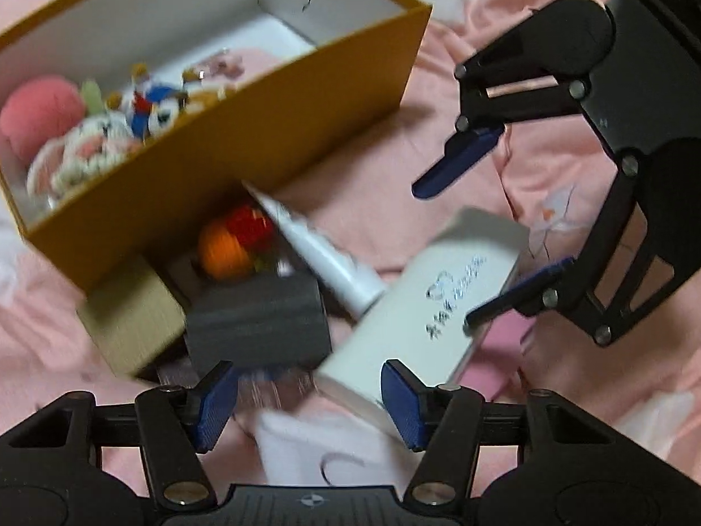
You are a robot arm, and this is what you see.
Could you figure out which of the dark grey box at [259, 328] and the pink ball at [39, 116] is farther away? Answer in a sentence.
Out of the dark grey box at [259, 328] and the pink ball at [39, 116], the one further from the camera is the pink ball.
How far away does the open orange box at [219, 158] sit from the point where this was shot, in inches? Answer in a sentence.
From where the picture was taken, the open orange box at [219, 158] is about 9.3 in away.
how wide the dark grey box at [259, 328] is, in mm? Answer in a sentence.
For the dark grey box at [259, 328], the width is 74 mm.
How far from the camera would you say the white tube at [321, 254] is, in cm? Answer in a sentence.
The z-distance from the camera to the white tube at [321, 254] is 23.5 cm.
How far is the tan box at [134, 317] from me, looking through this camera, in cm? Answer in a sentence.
The camera sees the tan box at [134, 317] at a depth of 22.9 cm.
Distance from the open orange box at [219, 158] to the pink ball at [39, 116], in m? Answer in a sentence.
distance from the pink ball at [39, 116] to the open orange box at [219, 158] is roughly 0.164 m
